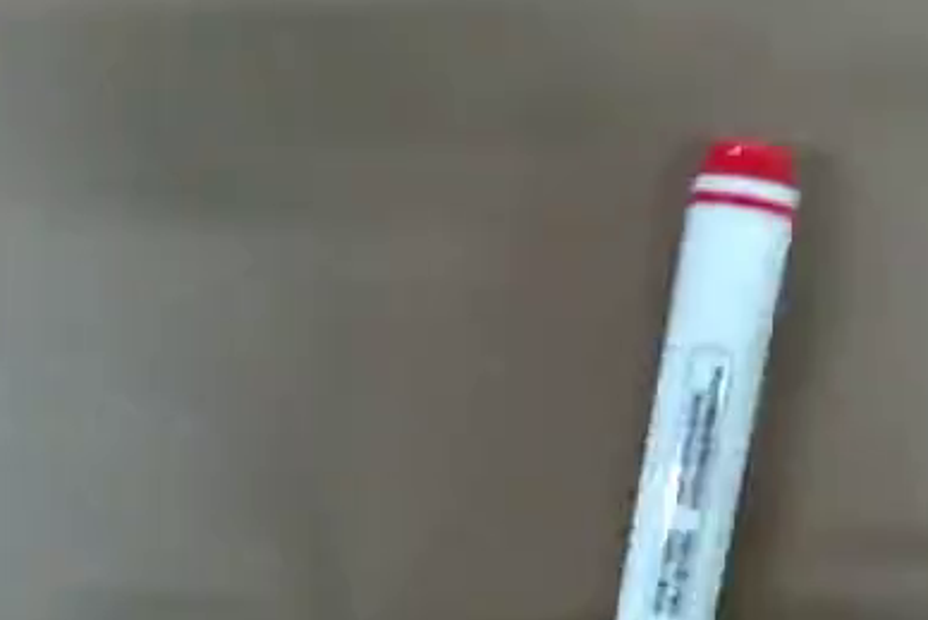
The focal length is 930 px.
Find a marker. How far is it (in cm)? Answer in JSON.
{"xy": [742, 202], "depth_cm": 12.4}
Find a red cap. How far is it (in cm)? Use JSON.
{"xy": [733, 156], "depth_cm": 12.6}
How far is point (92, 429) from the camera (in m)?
0.146
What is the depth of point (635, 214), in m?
0.141
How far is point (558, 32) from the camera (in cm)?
13.8
